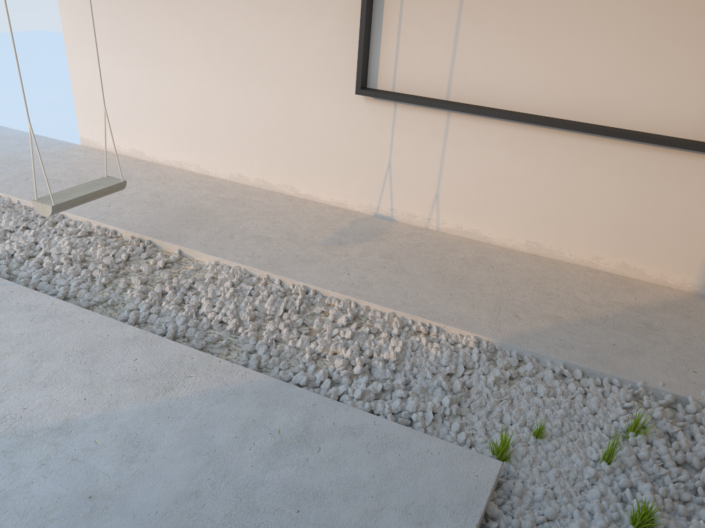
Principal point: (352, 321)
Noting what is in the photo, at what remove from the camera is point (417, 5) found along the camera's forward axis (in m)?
3.28

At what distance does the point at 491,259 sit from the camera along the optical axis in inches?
138

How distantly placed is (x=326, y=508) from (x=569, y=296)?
197 centimetres

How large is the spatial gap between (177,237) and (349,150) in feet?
3.98

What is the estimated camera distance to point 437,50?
3.34 m

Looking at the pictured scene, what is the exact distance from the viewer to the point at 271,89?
12.8 ft

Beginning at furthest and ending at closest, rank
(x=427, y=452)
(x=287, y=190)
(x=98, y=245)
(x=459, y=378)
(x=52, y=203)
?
(x=287, y=190) → (x=98, y=245) → (x=52, y=203) → (x=459, y=378) → (x=427, y=452)

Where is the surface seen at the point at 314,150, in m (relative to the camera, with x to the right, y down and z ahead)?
(-0.24, -1.11, 3.97)

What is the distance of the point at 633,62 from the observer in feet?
9.70

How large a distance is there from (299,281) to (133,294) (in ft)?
2.66

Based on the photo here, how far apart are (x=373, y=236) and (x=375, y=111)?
2.47ft

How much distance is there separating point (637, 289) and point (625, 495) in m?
1.63

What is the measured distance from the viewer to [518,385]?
2.52 m

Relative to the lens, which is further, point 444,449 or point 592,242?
point 592,242

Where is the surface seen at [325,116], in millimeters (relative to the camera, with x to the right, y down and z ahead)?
(-167, -1292, 3827)

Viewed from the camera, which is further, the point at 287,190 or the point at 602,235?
the point at 287,190

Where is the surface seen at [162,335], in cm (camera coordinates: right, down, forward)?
(-83, 6, 266)

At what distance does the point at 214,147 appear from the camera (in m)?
4.31

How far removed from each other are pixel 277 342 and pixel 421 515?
1179 mm

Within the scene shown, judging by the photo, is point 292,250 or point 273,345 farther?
point 292,250

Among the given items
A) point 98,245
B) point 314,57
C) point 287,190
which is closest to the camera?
point 98,245

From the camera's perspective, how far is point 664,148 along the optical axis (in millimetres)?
3075

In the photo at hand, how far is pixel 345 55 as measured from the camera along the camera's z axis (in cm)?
360
